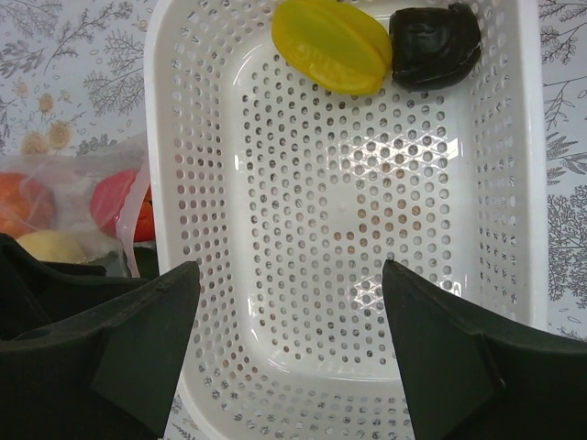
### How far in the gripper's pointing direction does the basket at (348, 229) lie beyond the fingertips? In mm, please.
109 mm

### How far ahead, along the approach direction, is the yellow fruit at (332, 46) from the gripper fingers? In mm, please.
169 mm

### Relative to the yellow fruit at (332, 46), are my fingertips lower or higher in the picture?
lower

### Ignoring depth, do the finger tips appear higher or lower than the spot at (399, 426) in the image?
higher

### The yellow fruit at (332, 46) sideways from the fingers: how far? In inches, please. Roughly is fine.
1 in to the right

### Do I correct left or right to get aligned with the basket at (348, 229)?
right

